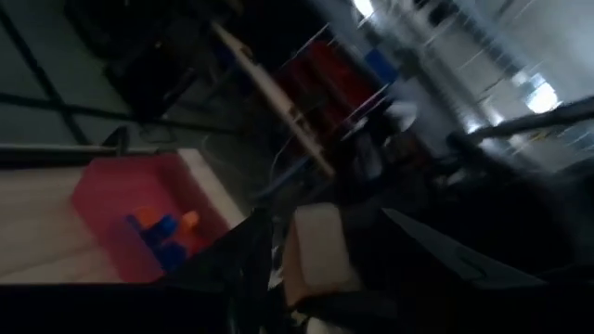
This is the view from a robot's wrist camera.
Which is at a greater distance from the camera, the spot at 273,139 or the spot at 192,131?
The spot at 273,139
what depth is the spot at 547,85 at
(in cm)
306 cm
At what distance from the camera does the spot at 320,137 appear? (in cm)
306 cm
The spot at 92,210 — depth? (in cm)
40 cm
Looking at this photo, what's the depth of the spot at 187,127? (in cm)
273 cm
What's the 3D distance the spot at 320,137 to the spot at 192,131? (in cm)
123 cm
